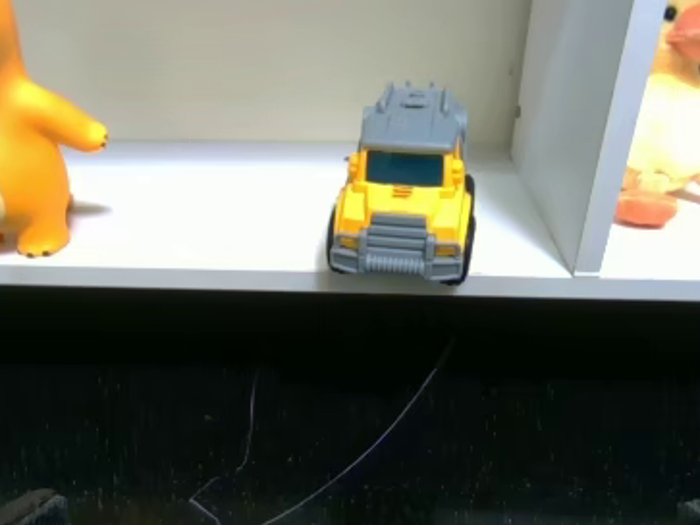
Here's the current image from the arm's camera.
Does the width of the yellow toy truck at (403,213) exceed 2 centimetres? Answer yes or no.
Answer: Yes.
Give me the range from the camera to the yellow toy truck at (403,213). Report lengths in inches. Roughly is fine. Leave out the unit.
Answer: 10
